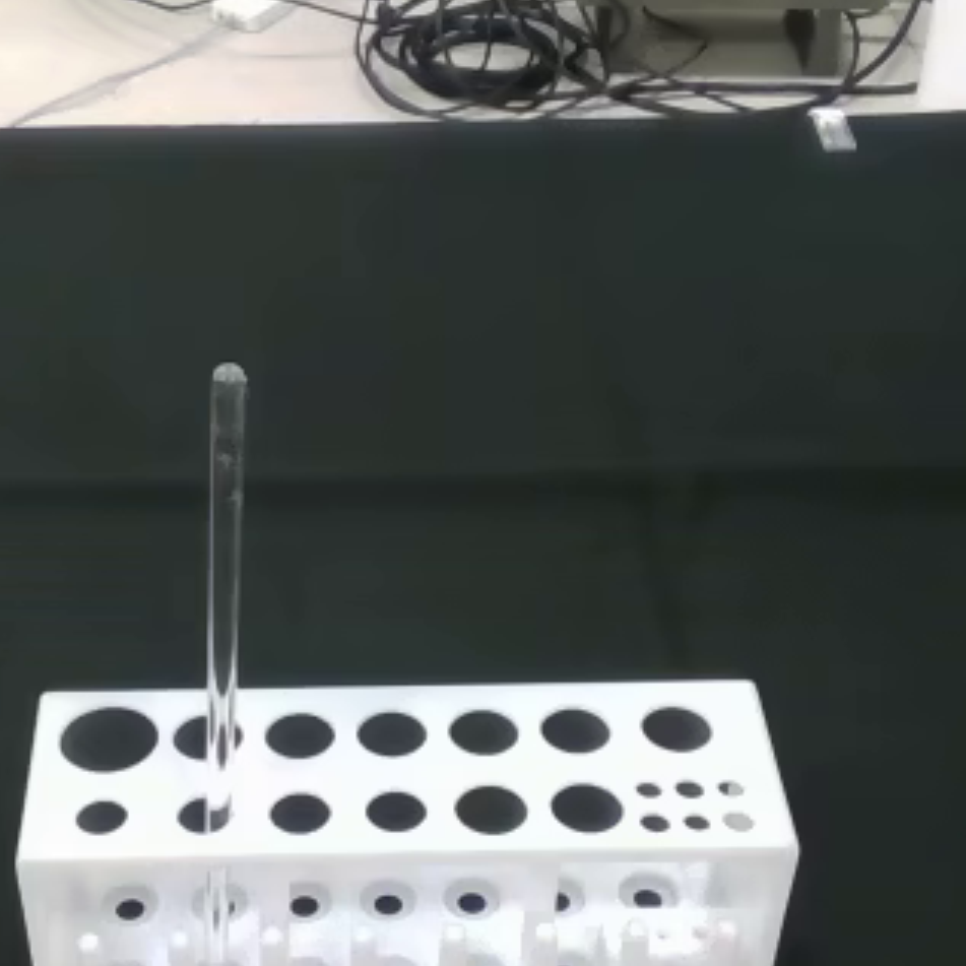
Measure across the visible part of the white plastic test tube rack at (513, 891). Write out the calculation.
Physical size ≈ 22.6 cm
Edges: (26, 910), (788, 894)
Size in pixels = √((788 - 26)² + (910 - 894)²) = 762 px
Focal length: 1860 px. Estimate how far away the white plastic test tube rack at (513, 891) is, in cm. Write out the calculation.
Distance from the camera = focal length · physical size / size in pixels = 1860 · 22.6 / 762 = 55.2 cm
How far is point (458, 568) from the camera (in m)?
0.768
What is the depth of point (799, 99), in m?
2.622
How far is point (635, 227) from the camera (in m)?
0.974
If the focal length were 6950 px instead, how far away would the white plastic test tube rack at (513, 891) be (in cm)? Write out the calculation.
Distance from the camera = focal length · physical size / size in pixels = 6950 · 22.6 / 762 = 206.1 cm
